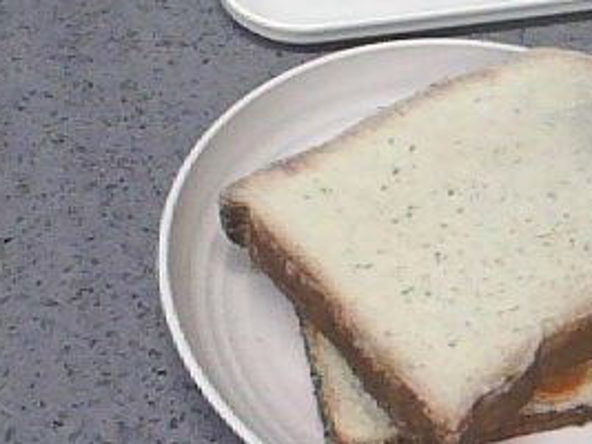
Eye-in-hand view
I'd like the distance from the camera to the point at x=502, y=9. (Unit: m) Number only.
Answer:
0.441
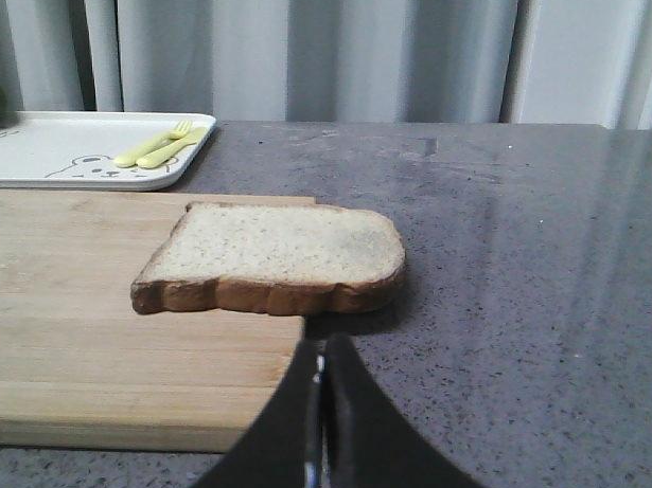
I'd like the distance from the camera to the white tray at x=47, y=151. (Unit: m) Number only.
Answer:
0.549
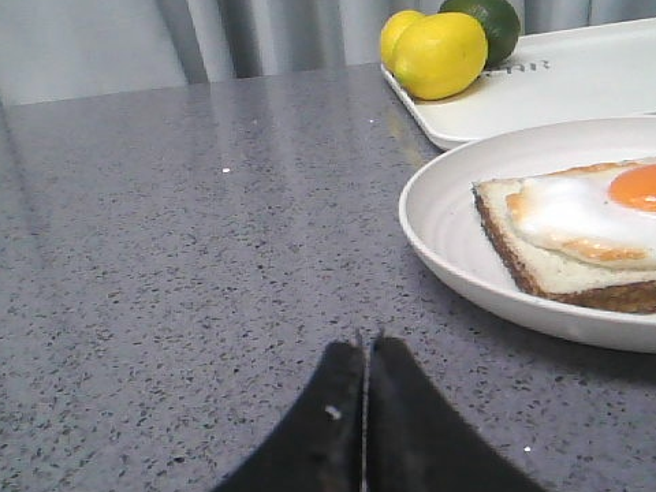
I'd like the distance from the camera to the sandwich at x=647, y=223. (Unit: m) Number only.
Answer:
0.252
